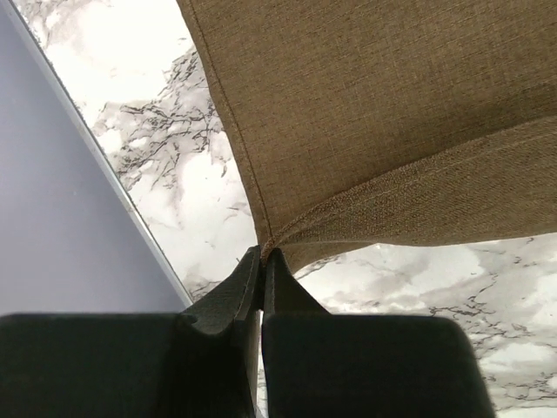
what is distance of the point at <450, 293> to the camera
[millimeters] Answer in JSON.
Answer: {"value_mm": 215}
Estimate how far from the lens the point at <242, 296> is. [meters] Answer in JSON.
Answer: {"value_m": 0.091}
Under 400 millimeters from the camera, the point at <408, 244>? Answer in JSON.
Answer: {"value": true}
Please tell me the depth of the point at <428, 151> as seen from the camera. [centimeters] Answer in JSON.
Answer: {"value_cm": 19.6}
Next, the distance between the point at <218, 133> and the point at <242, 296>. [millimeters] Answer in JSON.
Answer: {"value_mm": 166}
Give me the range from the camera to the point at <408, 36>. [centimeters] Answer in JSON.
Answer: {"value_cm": 17.9}
